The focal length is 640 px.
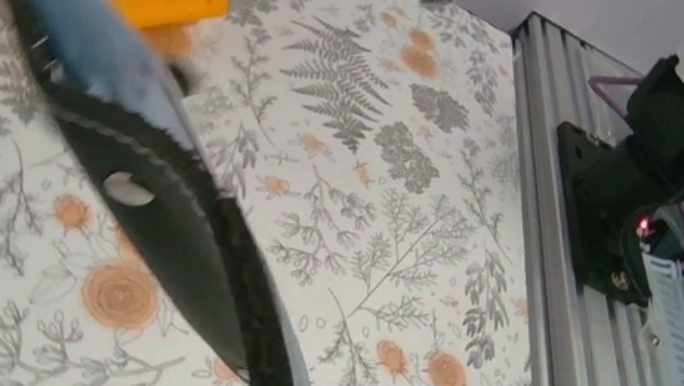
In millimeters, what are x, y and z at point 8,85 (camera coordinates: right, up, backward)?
(-200, 65, -368)

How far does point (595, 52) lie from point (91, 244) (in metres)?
0.701

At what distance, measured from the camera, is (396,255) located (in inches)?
17.37

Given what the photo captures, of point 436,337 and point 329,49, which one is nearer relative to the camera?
point 436,337

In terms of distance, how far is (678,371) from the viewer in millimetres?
507

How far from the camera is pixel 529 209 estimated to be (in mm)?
552

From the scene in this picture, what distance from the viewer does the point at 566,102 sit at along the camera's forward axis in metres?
0.700

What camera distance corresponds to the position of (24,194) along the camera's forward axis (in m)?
0.331

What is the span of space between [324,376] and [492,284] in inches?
6.60

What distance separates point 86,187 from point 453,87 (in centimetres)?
37.3

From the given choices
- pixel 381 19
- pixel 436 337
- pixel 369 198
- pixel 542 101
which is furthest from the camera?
pixel 542 101

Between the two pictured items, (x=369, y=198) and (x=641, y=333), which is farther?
(x=641, y=333)

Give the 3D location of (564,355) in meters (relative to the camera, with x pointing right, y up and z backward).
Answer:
(0.155, -0.114, -0.462)

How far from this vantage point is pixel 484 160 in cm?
56.5

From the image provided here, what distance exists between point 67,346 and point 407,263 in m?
0.230

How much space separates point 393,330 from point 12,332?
21.8 cm

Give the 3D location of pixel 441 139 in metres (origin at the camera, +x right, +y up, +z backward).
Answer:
(0.083, 0.045, -0.553)

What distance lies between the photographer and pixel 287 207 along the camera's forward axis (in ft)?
1.373

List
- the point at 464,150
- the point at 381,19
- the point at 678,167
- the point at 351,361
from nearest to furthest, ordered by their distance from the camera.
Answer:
the point at 351,361 < the point at 678,167 < the point at 464,150 < the point at 381,19

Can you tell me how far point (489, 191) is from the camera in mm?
540

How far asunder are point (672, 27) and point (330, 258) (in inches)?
24.23

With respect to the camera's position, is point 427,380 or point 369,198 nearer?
point 427,380

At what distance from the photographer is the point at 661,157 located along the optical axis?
507mm
